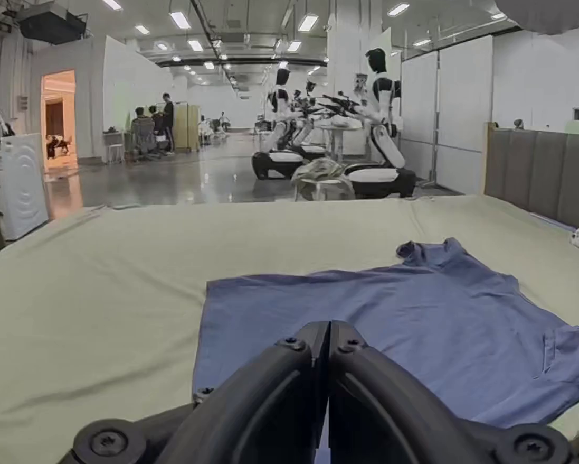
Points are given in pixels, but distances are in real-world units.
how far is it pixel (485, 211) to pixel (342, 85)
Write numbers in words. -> five hundred sixty centimetres
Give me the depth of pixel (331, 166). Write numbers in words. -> one hundred eighty-one centimetres
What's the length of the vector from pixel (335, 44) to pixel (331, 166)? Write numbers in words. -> five hundred fourteen centimetres
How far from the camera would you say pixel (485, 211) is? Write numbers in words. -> one hundred three centimetres
